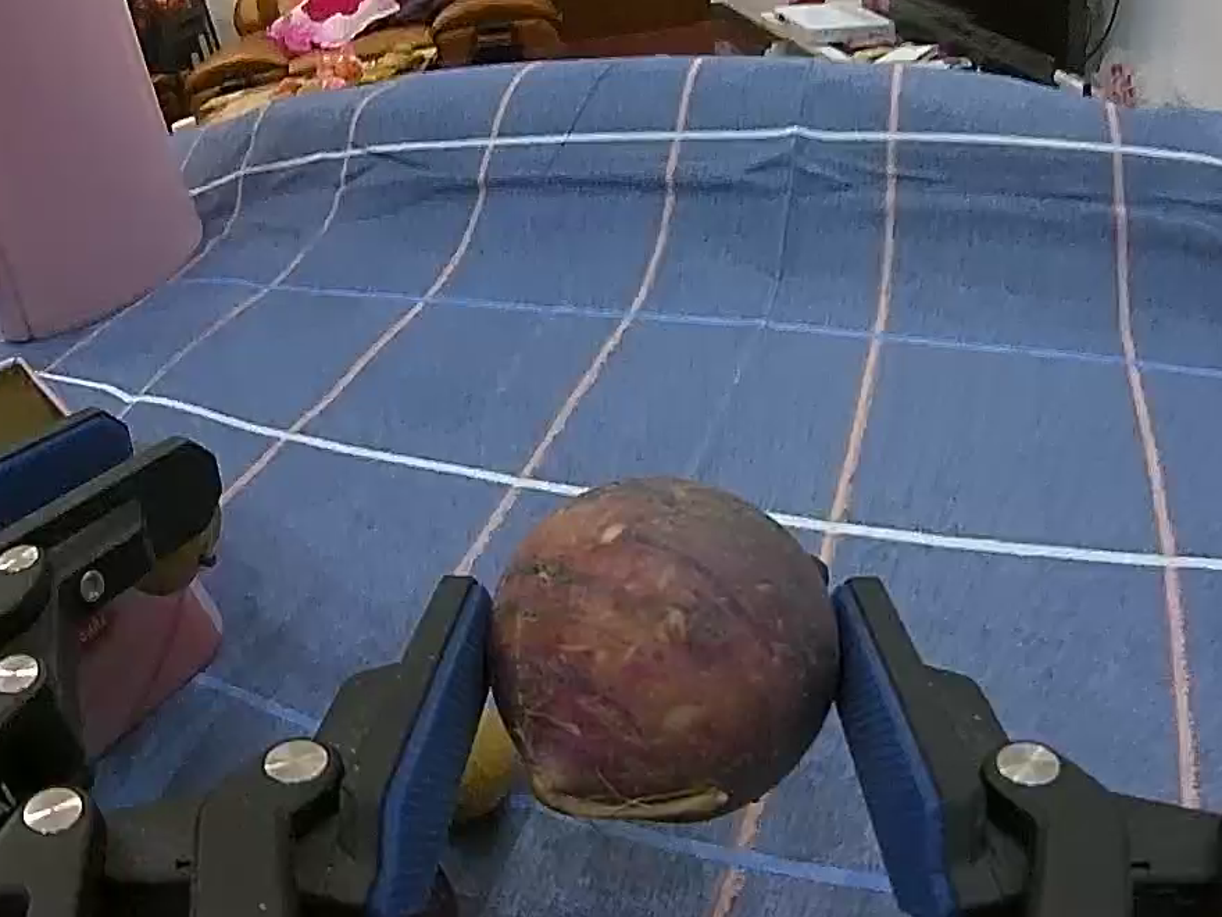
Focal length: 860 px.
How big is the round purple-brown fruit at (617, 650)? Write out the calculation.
Physical span ≈ 4.5 cm
Endpoints: (490, 650), (839, 650)
Span in the image = 839 − 490 = 349 px
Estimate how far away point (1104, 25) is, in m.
1.354
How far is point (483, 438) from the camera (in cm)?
25.9
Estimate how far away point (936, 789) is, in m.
0.072
